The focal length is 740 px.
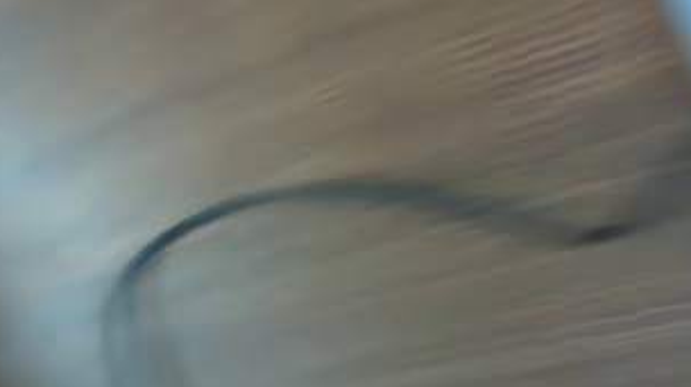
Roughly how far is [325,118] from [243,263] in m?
0.06

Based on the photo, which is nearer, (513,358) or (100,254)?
(513,358)

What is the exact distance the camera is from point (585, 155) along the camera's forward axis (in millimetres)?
259

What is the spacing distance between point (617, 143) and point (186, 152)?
14.7cm

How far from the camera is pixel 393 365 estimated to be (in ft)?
0.88

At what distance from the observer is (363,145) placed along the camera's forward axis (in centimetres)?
26.9

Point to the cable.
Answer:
(155, 349)

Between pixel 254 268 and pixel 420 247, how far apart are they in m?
0.06

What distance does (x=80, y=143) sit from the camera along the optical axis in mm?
285

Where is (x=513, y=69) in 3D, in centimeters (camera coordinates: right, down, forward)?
(5.4, -4.1, 26.2)

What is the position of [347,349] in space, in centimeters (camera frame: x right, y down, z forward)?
(0.0, 5.7, 27.1)

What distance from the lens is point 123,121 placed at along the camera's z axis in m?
0.28

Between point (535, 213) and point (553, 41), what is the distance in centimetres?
5.7

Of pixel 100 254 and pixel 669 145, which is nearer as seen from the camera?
pixel 669 145

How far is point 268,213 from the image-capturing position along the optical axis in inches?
10.79

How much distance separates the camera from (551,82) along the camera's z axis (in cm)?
26.0

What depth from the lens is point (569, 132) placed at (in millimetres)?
260
